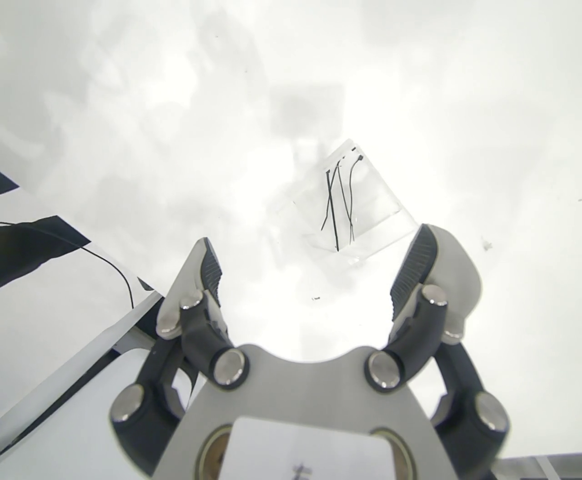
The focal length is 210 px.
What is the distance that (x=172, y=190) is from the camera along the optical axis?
0.772ft

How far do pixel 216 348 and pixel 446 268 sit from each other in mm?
88

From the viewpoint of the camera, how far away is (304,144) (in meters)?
0.195

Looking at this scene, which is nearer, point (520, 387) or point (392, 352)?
point (392, 352)

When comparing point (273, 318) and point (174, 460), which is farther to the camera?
point (273, 318)

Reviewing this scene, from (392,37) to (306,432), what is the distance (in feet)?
0.747

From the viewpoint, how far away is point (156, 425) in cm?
5.7

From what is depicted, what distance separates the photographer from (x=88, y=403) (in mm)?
262

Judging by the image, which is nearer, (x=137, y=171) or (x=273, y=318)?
(x=137, y=171)

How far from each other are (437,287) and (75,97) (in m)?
0.345

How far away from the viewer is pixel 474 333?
267 mm

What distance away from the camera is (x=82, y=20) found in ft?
0.570

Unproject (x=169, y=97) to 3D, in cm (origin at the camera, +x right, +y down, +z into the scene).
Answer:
(-13.2, -12.1, 19.2)

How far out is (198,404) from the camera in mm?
51

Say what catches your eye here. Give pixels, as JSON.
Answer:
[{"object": "clear packet", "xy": [382, 204]}]

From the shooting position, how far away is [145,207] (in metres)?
0.251

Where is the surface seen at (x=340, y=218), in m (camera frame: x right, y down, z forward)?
(0.035, -0.007, 0.223)

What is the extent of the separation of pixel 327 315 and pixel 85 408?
33.3cm
